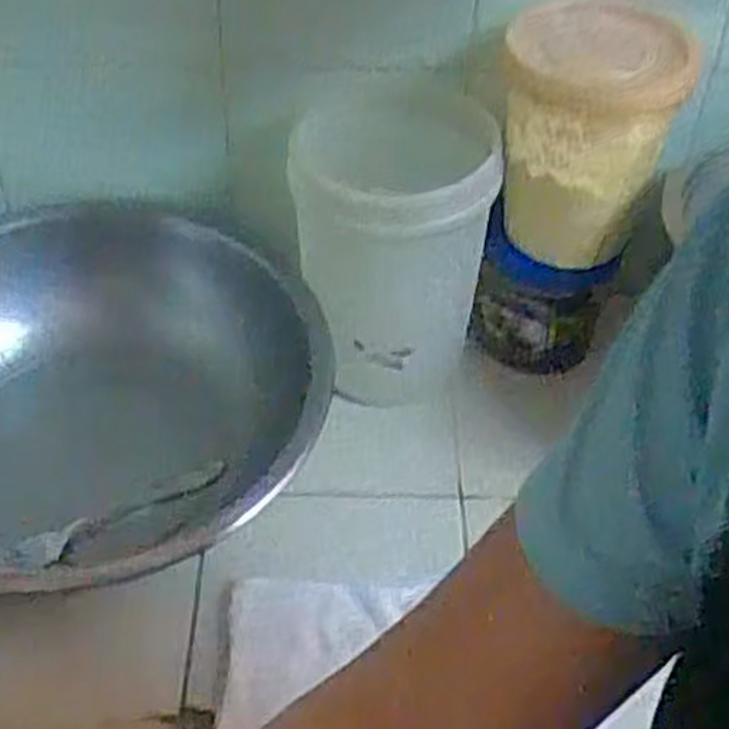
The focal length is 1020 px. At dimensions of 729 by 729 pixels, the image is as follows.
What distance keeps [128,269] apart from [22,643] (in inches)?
13.06

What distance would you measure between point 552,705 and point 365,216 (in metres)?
0.414

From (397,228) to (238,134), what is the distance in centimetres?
17.8

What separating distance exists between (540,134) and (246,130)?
0.803 feet

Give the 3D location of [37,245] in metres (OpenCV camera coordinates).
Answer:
(-0.283, -0.104, 0.880)

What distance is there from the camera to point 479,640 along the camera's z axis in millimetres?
390

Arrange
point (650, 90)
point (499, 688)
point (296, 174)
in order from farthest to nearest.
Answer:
point (296, 174)
point (650, 90)
point (499, 688)

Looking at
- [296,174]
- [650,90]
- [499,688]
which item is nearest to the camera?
[499,688]

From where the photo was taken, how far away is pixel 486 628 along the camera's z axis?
0.389 m

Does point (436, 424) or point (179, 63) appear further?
point (436, 424)

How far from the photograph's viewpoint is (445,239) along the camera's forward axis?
76.9 cm

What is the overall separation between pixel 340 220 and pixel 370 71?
0.490ft

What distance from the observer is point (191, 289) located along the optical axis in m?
0.891

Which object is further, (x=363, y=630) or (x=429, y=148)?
(x=429, y=148)

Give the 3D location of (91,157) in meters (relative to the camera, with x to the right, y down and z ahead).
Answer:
(-0.242, -0.184, 0.900)

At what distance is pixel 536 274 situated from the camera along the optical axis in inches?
32.87

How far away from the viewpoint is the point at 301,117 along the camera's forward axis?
81.7 cm

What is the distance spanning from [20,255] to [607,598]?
0.678 meters

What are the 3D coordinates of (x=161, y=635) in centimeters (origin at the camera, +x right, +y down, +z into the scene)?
(-14.2, 19.0, 72.1)

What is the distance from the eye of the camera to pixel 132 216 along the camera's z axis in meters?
0.895

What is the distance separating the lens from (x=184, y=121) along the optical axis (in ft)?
2.764

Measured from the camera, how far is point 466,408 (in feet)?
2.947

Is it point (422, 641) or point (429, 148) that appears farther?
point (429, 148)
